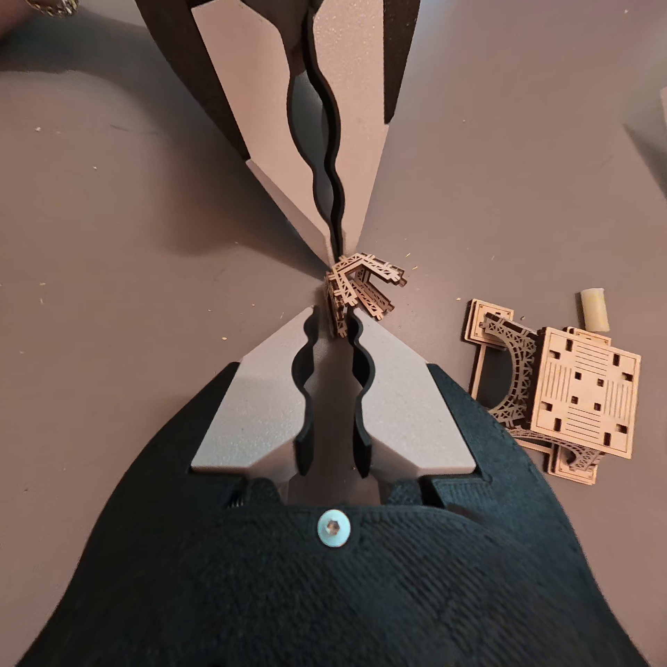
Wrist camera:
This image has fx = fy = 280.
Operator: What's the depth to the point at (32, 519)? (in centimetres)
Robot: In camera coordinates, the point at (32, 519) has a depth of 14 centimetres.
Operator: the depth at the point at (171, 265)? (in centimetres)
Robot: The distance from the camera to the point at (171, 265) is 16 centimetres.
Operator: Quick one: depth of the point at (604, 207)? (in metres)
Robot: The distance between the lens and the point at (604, 207) is 0.18 metres.
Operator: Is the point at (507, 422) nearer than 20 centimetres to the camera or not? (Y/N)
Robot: Y
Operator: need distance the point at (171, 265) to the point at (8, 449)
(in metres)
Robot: From the point at (171, 265) to the point at (8, 449) it is 0.12 metres.
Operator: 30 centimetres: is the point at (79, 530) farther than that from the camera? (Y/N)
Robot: N
